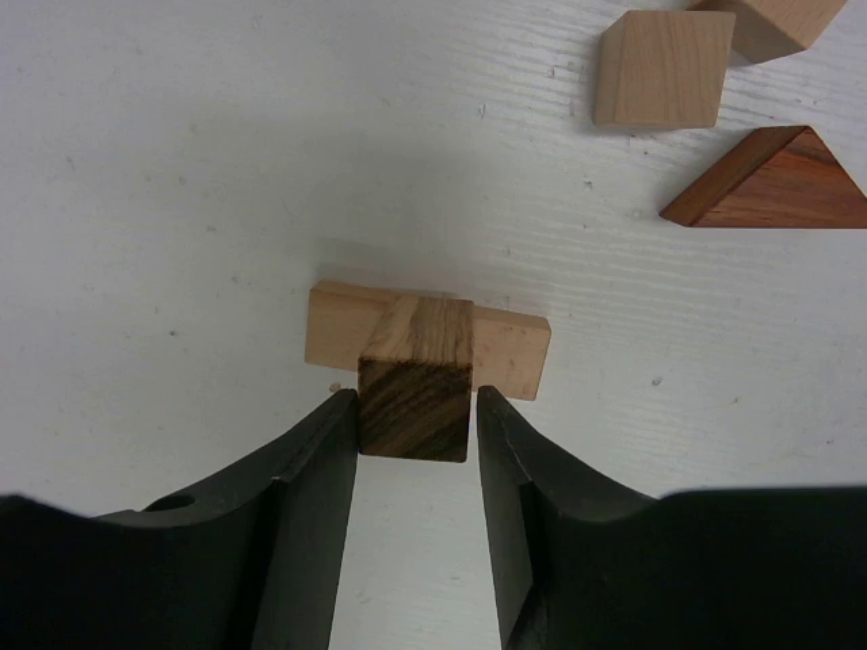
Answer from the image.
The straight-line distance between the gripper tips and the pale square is 116 mm.
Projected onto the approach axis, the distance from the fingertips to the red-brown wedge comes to 51 mm.
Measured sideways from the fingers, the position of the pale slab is 32 mm right.
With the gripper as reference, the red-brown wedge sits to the right.
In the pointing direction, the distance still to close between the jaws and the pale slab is 38 mm.
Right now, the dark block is 14 mm from the gripper tips.
